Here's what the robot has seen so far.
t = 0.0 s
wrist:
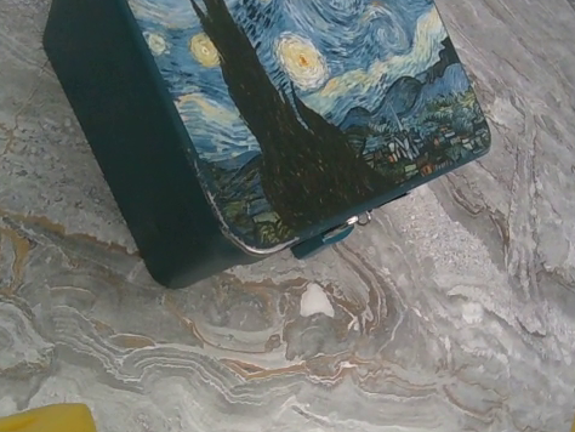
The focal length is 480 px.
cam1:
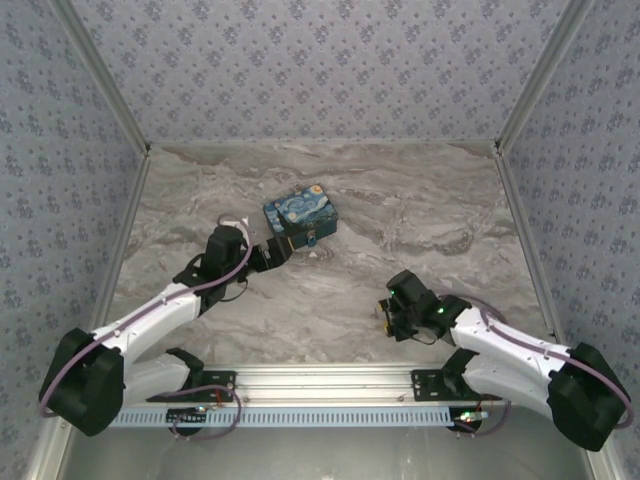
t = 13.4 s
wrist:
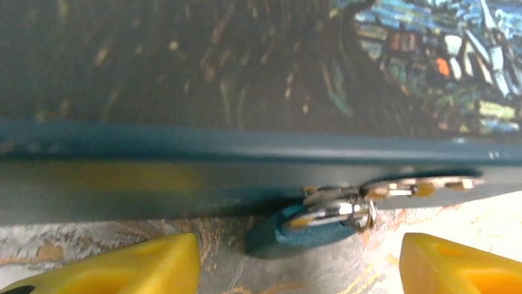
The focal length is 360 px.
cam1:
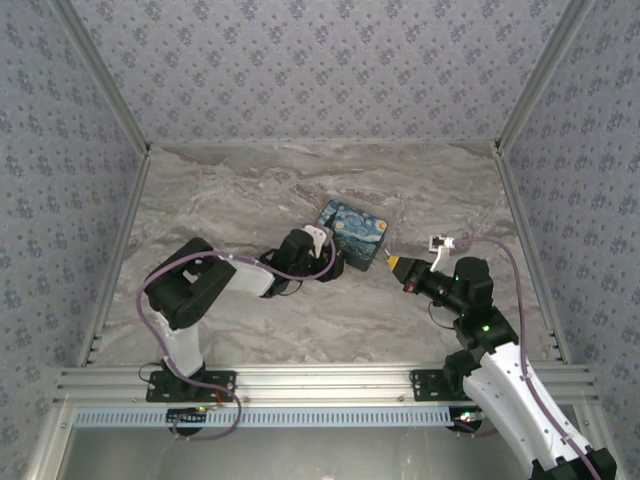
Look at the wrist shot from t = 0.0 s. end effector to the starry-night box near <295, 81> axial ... 5 inches
